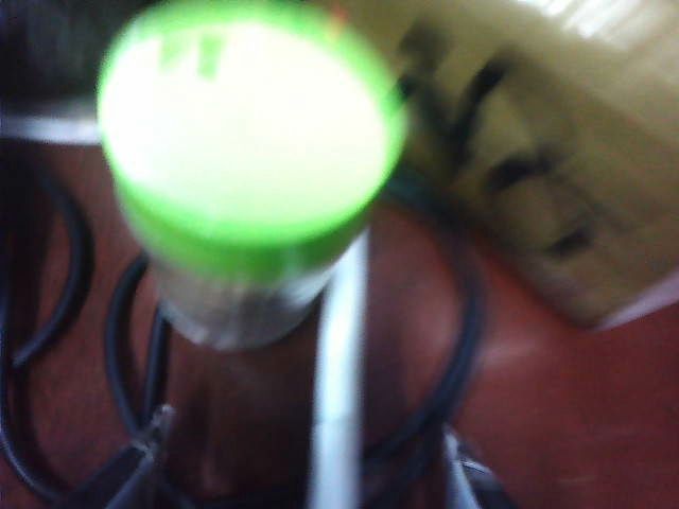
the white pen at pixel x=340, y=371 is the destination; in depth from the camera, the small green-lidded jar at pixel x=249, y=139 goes farther
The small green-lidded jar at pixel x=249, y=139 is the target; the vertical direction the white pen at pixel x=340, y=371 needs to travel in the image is up.
